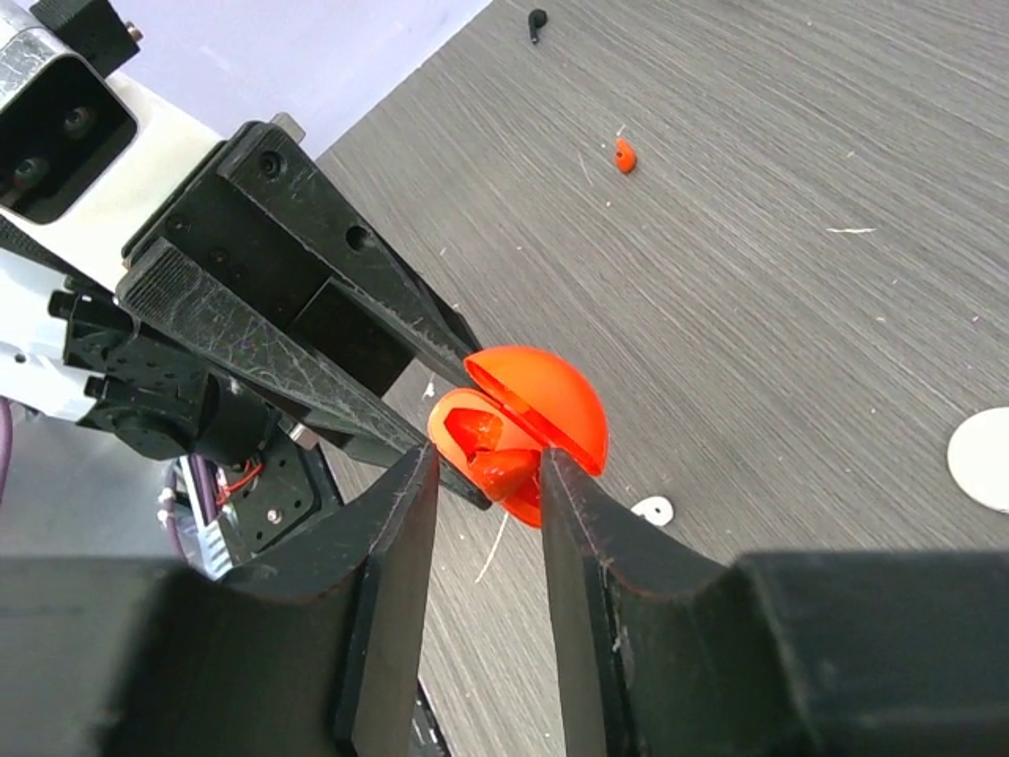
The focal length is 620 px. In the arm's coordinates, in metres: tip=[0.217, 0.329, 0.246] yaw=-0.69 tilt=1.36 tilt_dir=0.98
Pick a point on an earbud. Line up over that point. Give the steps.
Earbud: pixel (508, 469)
Spot straight below the gripper: (664, 592)
Gap right in the picture ≈ -0.002 m
Gap up in the picture ≈ 0.004 m
Picture right, in the arm's axes = (cos(yaw), sin(yaw)) = (cos(-0.69), sin(-0.69)) = (0.771, -0.637)
Picture up, in the arm's axes = (-sin(yaw), cos(yaw)) = (0.637, 0.771)
Move = gap right · picture right + gap up · picture up = -0.002 · (0.771, -0.637) + 0.004 · (0.637, 0.771) = (0.001, 0.004) m
Goal = tip + move = (0.217, 0.329) + (0.001, 0.004) = (0.218, 0.333) m
Length of the move = √(0.001² + 0.004²) = 0.004 m
Lined up already (within 0.02 m)? 0.004 < 0.02, so yes
